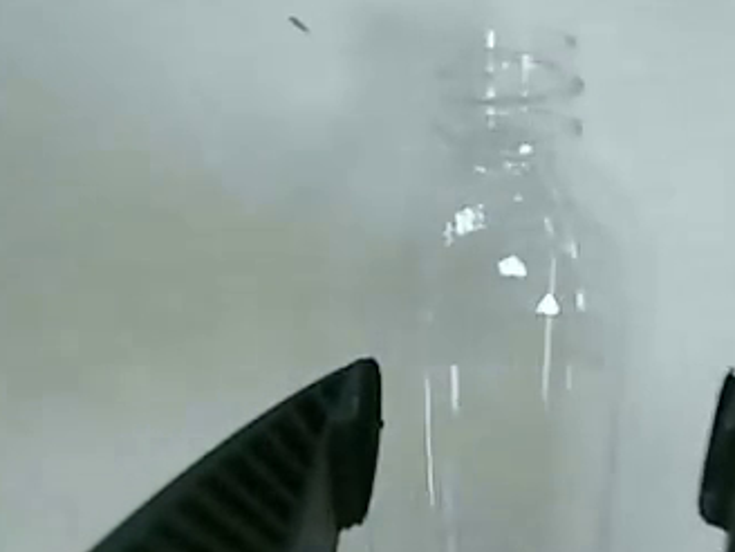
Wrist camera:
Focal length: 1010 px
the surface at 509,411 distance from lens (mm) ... 172
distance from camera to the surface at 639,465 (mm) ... 173
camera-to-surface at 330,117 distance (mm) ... 158
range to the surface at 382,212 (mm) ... 162
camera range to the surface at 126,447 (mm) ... 182
